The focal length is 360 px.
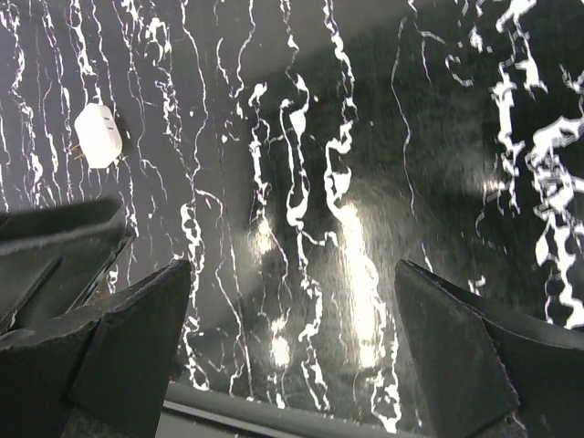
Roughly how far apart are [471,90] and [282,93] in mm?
143

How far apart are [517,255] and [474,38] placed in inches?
5.41

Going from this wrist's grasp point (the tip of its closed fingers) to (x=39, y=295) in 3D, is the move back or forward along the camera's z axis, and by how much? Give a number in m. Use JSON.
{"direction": "forward", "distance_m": 0.030}

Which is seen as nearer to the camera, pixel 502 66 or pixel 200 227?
pixel 502 66

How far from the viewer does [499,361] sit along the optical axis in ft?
0.239

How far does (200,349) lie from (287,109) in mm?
264

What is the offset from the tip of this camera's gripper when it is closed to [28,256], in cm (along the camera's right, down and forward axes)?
(-12.9, -0.3, 2.4)

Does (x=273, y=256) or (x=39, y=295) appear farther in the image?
(x=273, y=256)

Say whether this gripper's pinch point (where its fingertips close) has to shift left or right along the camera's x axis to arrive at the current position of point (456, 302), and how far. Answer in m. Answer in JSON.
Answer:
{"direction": "right", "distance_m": 0.046}

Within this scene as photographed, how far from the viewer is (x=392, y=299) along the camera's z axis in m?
0.267

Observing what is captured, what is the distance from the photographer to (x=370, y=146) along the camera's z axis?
26.2 centimetres

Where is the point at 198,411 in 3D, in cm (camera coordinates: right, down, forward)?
(-10.9, 21.2, 39.9)

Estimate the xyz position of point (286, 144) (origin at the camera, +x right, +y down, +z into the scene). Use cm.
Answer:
(-0.8, -6.5, 29.8)

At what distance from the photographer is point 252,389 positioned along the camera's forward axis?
351mm

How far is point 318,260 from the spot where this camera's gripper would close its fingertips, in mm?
149

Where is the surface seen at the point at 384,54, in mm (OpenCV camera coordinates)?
(62, -118, 249)

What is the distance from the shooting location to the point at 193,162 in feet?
1.163

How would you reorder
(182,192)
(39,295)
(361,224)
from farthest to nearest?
(182,192) → (361,224) → (39,295)

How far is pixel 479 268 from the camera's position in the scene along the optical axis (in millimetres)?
234

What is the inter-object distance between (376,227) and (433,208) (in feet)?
0.142

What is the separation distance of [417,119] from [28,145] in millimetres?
554

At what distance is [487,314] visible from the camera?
0.088 m

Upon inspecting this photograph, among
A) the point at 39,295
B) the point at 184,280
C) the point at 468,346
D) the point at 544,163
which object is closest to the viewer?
the point at 468,346

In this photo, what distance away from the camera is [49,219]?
0.835 feet

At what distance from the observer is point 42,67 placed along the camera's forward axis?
47.7cm

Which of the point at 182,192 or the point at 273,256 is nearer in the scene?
the point at 273,256

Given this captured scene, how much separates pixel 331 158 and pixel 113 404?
0.226 metres
